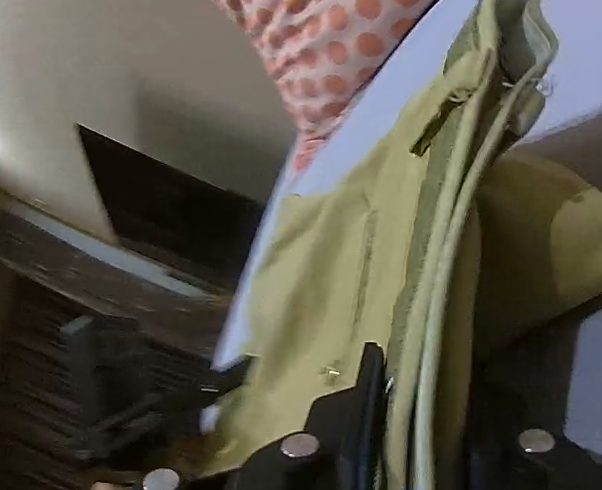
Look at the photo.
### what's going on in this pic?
A black gripper is at a folded yellow-green cloth item on a pale surface, with a dark rectangular panel in the background.

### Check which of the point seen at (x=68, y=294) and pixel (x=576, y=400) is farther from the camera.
the point seen at (x=68, y=294)

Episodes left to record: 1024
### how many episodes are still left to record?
There are 1024 episodes left to record.

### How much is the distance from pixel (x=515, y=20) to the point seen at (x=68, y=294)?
365.4 cm

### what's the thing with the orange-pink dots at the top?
It's a piece of white fabric with polka dots, likely a pillow.

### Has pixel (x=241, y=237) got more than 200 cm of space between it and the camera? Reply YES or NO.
NO

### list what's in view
Folded cloth, patterned fabric, light surface, dark panel, black gripper

